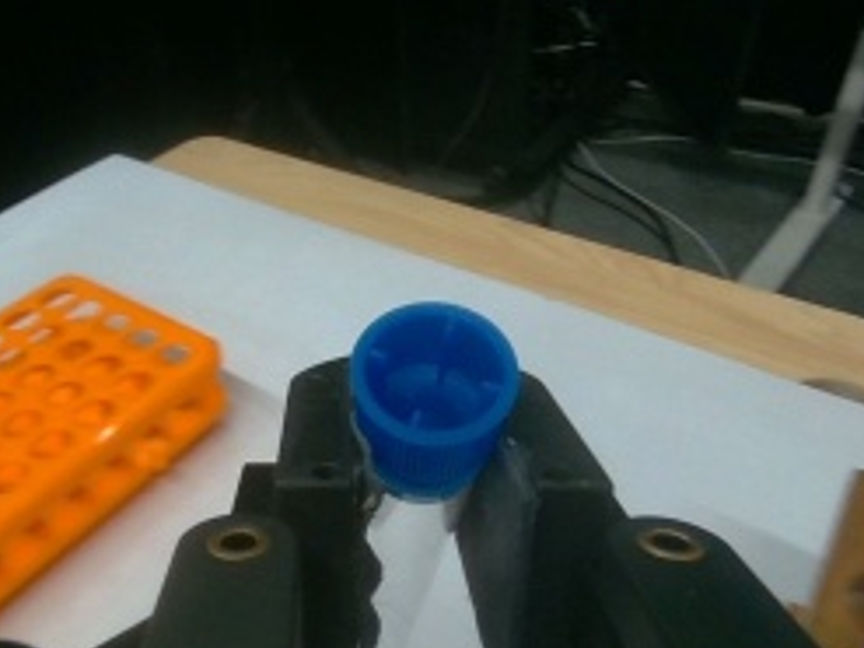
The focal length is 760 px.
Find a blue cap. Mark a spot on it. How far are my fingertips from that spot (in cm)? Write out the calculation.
Where the fingertips would meet: pixel (394, 428), depth ≈ 11.2 cm
Blue cap: pixel (435, 376), depth ≈ 9.1 cm
Ahead = object depth − fingertip depth = 9.1 − 11.2 = -2.1 cm
Right of the fingertips ≈ 0.3 cm
Down from the fingertips ≈ -0.7 cm
Total distance = √(ahead² + right² + down²) = √((-2.1)² + 0.3² + (-0.7)²) = 2.2 cm
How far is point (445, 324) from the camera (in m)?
0.087
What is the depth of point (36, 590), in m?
0.320
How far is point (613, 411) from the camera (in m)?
0.362
